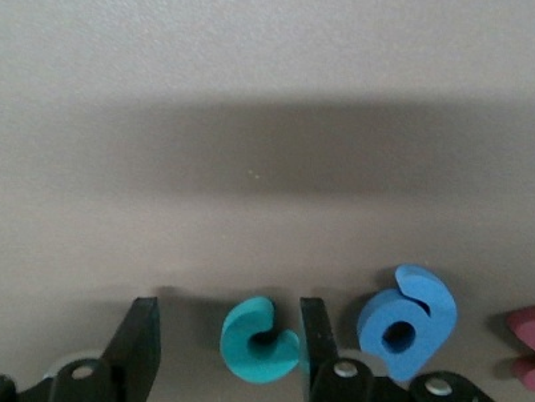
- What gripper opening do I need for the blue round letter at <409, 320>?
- 3.2 centimeters
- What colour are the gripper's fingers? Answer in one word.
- Black
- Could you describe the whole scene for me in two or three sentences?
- Most of the view is a plain greyish-beige surface with a broad, soft shadow stretching across it. Along the bottom are a teal curved piece, a blue rounded piece with a hole in it, and part of a pinkish-red piece cut off at the right edge. Two black gripper fingers reach in from the bottom, with the teal piece between them.
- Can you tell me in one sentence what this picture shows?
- A black gripper is positioned over a plain pale surface with a few colourful, curvy foam-like shapes near the bottom of the view.
